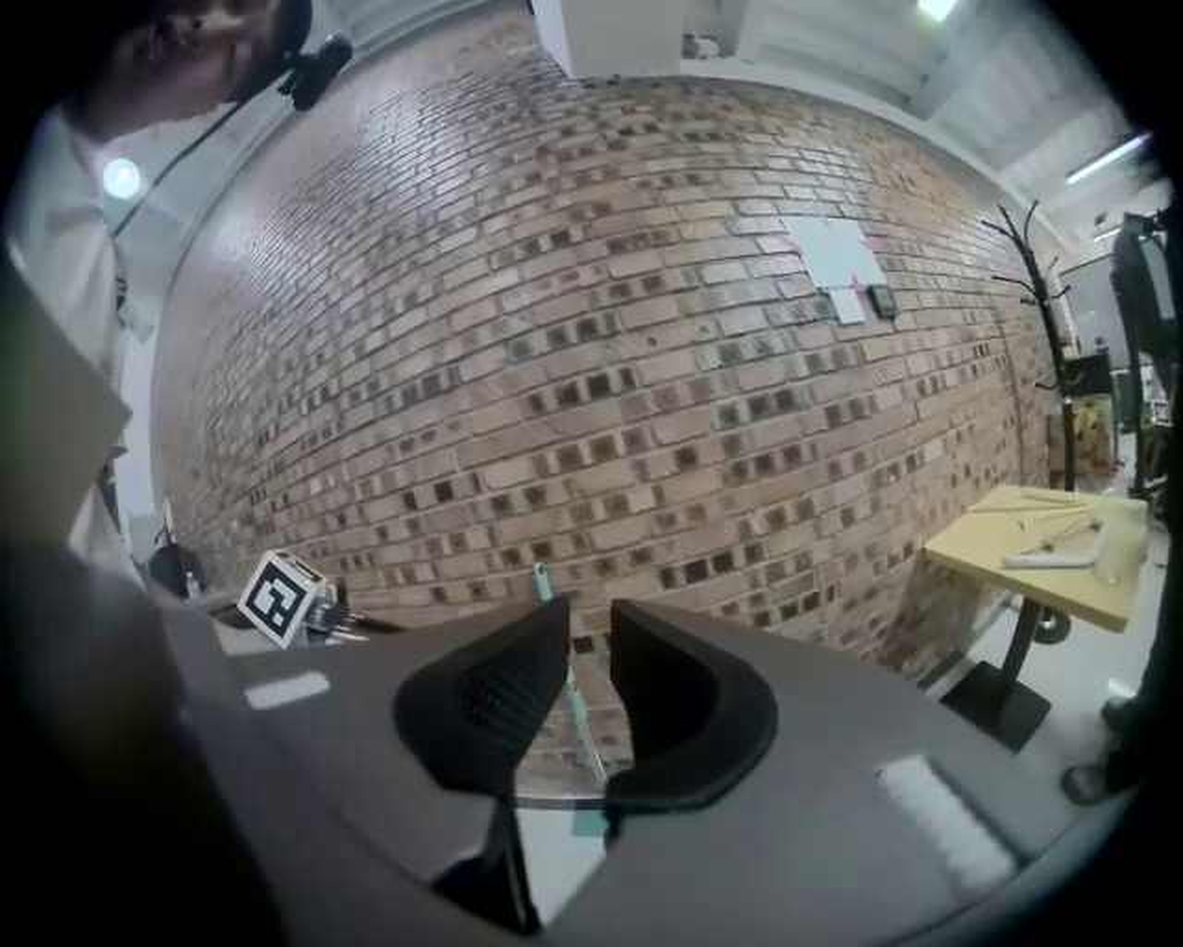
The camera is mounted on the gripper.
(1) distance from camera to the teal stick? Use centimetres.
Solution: 56.7
